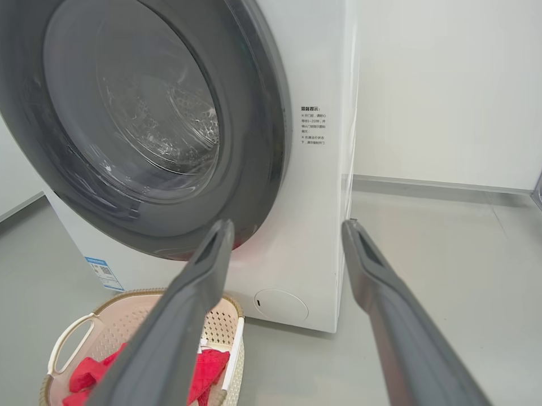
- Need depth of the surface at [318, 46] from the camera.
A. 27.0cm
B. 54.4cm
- A
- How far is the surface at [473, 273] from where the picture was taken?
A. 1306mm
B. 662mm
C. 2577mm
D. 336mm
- B
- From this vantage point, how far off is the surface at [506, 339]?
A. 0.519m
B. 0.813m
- A
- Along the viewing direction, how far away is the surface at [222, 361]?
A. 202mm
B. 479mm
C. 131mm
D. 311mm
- B
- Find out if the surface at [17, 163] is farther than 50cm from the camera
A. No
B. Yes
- B
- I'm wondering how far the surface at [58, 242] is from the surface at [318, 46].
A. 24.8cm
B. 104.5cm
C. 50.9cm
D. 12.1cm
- B
